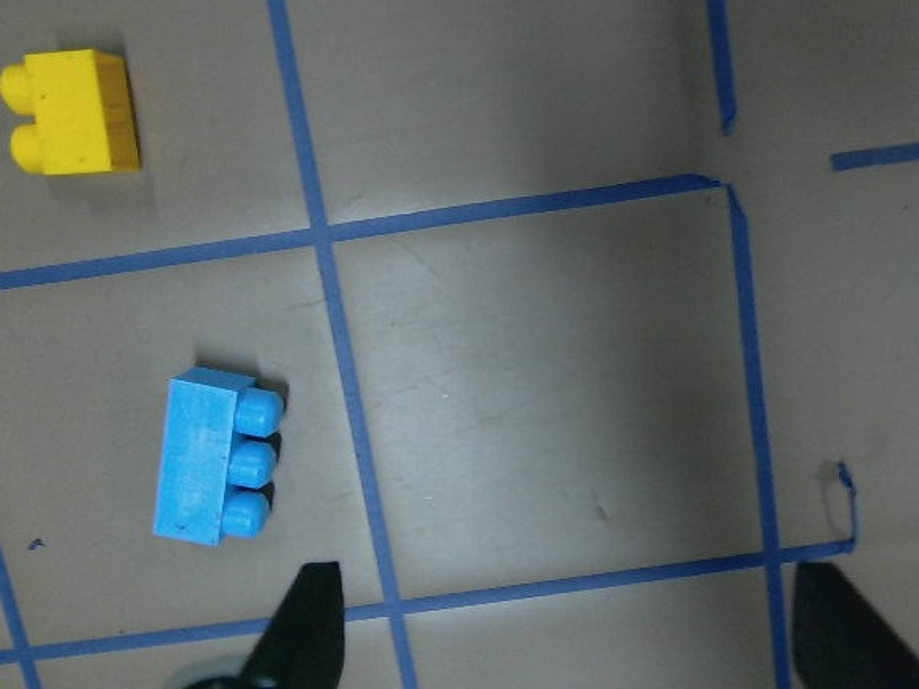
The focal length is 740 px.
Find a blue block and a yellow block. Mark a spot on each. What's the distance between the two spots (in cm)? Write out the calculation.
Blue block: at (214, 465), depth ≈ 42.0 cm
Yellow block: at (75, 96), depth ≈ 38.4 cm
Difference across the image ≈ 20.8 cm
Depth difference = 42.0 - 38.4 = 3.6 cm
Total distance = √(difference across the image² + depth difference²) = √(20.8² + 3.6²) = 21.1 cm
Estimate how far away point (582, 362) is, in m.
0.442
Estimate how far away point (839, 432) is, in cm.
45.0
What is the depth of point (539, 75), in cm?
41.4
